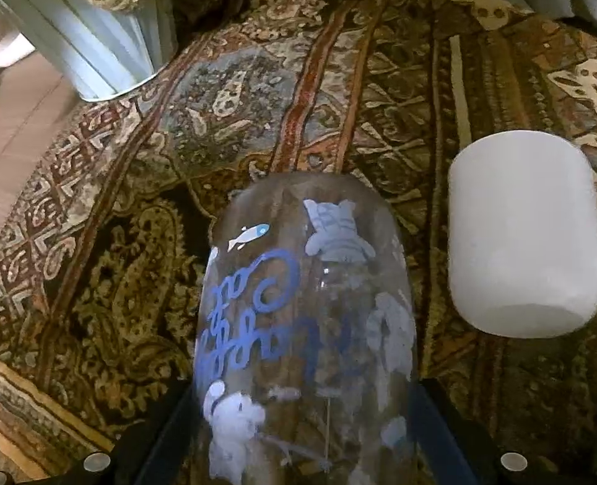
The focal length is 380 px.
Input: Find the depth of the spot at pixel [206, 129]. Tell me briefly.
Output: 21.3 centimetres from the camera.
Input: Measure the spot at pixel [291, 467] to the spot at pixel [296, 383], straight line. Tell me briefly.
Output: Roughly 2.1 centimetres.
Input: Need the camera-distance difference: the spot at pixel [190, 189] minus the spot at pixel [296, 383]. Answer in a sentence.
Output: The gap is 10.3 centimetres.
Input: I'd like to know the distance between the spot at pixel [153, 393] and the spot at pixel [190, 189]. Tell me briefly.
Output: Just about 10.4 centimetres.
Input: The spot at pixel [153, 393] — depth? Answer in a sentence.
Output: It's roughly 14.4 centimetres from the lens.
Input: distance from the spot at pixel [467, 444] to the spot at pixel [206, 129]? Answer in a sentence.
Output: I'd say 20.3 centimetres.
Input: If I'm looking through this camera, how far away is the spot at pixel [467, 444]? Tell me briefly.
Output: About 7.4 centimetres.
Input: Along the viewing direction, how far away is the spot at pixel [433, 147]? Answer in a sentence.
Output: Its depth is about 19.7 centimetres.
